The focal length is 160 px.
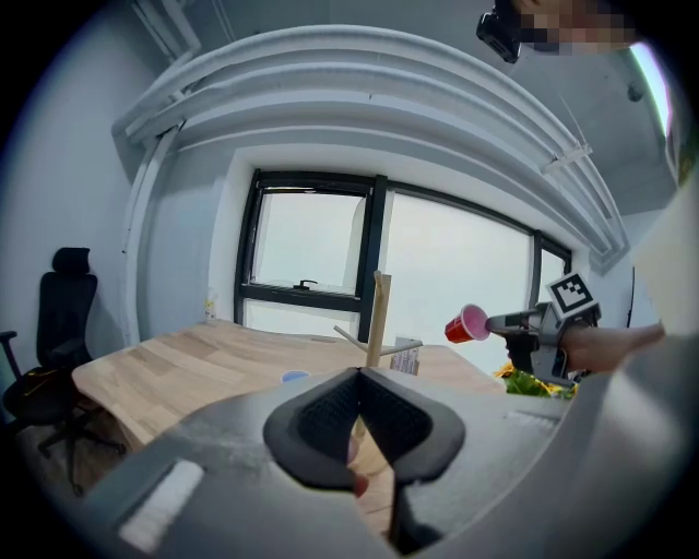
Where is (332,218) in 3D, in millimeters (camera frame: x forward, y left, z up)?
(1101, 152, 462)

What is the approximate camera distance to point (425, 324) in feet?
3.799

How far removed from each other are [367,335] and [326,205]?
3.075 ft

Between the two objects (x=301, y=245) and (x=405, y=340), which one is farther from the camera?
(x=301, y=245)

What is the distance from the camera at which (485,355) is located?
1.186 meters

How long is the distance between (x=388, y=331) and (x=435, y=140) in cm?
131.8

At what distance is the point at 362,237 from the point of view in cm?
107.5

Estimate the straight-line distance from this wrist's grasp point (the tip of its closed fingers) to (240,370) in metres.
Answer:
0.534

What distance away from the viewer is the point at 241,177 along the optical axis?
2.822ft

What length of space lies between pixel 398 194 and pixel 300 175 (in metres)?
0.716

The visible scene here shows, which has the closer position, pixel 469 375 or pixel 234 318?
pixel 469 375

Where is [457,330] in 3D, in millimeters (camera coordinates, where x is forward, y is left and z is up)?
(282, -197, -87)

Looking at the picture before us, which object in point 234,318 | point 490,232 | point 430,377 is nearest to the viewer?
point 430,377

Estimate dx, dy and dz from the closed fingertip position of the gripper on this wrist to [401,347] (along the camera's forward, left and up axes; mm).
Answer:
(132, -65, -44)

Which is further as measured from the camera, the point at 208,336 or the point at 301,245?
the point at 301,245

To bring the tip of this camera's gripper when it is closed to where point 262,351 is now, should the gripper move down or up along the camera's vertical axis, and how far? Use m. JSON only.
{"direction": "down", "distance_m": 0.210}

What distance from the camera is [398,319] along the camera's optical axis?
1.156m

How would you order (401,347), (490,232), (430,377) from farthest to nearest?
(490,232)
(430,377)
(401,347)

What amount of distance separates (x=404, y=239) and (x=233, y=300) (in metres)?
1.290

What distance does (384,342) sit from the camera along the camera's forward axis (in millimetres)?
1165

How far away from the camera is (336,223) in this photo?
110.6 centimetres

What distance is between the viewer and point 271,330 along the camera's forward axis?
111.4 centimetres

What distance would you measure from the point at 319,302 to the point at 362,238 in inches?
20.26

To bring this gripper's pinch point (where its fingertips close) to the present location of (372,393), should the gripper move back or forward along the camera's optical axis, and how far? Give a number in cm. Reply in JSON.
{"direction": "back", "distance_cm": 2.3}

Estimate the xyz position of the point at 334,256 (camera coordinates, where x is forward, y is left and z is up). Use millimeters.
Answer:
(1132, 137, 201)

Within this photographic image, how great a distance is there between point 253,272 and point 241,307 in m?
0.270

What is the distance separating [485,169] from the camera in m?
0.777
